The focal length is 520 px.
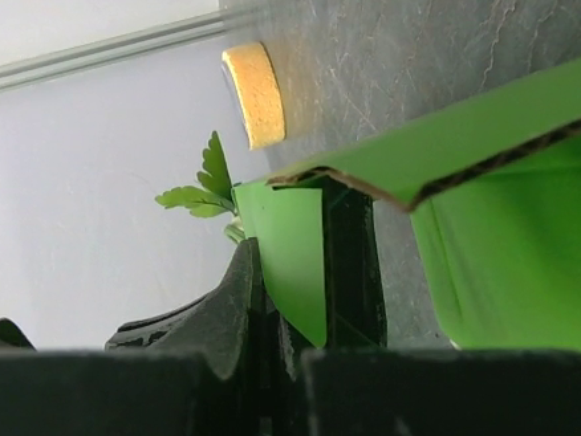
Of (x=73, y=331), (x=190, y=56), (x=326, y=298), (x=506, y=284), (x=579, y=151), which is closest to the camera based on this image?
(x=326, y=298)

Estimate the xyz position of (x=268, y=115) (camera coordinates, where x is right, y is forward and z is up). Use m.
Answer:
(-0.021, 0.497, 0.099)

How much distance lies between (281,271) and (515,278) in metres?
0.094

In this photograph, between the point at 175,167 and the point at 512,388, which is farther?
the point at 175,167

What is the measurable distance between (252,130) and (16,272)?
0.480 meters

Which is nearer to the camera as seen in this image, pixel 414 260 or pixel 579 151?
pixel 579 151

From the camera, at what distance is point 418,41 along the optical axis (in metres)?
0.190

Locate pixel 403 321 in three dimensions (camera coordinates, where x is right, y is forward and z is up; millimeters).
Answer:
(68, 317, -62)

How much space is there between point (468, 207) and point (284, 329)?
12.1 cm

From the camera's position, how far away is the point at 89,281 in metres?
0.767

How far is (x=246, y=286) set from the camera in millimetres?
110

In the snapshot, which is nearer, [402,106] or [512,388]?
[512,388]

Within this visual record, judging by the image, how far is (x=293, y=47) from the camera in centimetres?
38.3

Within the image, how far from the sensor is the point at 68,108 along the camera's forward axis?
0.800 meters

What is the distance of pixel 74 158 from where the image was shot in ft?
2.593

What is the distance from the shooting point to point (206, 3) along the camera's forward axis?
0.782 m

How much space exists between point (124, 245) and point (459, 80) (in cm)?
68.7

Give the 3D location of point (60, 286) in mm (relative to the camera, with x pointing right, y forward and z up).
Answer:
(-342, 761, -102)

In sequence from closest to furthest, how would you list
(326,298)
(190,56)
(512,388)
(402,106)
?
(512,388)
(326,298)
(402,106)
(190,56)

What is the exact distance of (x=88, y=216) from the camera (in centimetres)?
78.0

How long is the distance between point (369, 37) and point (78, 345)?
0.677 m

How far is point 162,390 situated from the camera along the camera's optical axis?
0.108 ft

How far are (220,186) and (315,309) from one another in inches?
20.97
